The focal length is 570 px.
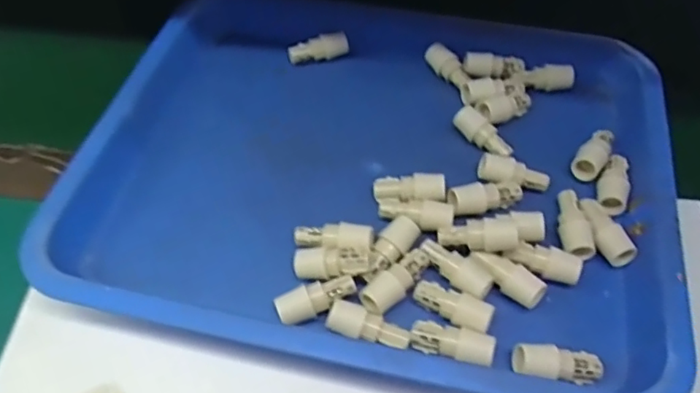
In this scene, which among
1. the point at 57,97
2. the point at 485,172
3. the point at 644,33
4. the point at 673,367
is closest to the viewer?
the point at 673,367

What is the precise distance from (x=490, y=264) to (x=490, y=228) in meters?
0.03

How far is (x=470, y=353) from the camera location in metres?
0.35

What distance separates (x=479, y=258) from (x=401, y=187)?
0.256ft

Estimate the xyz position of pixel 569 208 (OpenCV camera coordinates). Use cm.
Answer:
(16.3, 0.9, 42.0)

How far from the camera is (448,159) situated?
0.47 m

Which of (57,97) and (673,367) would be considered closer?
(673,367)

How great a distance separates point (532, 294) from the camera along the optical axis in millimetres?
377

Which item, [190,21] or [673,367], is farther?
[190,21]

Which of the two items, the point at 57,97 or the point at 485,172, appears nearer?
the point at 485,172

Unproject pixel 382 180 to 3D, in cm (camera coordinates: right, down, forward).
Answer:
(2.4, -1.2, 43.5)

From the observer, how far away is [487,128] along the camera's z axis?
45.9 cm

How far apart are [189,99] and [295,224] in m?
0.14

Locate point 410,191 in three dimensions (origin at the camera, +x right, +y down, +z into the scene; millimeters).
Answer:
(45, -4, 425)

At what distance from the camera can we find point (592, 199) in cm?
43.5

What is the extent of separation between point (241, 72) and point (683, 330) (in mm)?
401

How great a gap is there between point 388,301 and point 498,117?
19.2 cm

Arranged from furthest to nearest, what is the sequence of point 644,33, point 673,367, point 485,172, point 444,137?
point 644,33 → point 444,137 → point 485,172 → point 673,367

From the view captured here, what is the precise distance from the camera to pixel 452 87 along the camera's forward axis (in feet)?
1.69

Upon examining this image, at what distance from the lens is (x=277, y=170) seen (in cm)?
48.1

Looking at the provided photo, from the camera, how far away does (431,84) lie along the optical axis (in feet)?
1.72

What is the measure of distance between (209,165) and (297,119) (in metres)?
0.09

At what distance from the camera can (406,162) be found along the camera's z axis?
48.1cm
